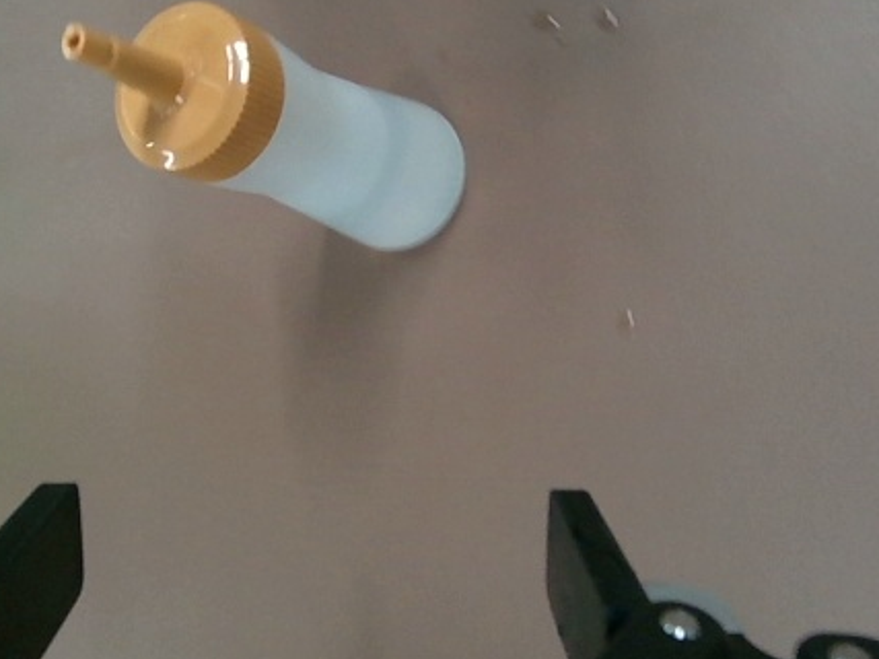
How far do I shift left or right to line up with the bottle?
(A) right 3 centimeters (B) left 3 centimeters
B
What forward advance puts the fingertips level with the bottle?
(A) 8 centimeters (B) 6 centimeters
A
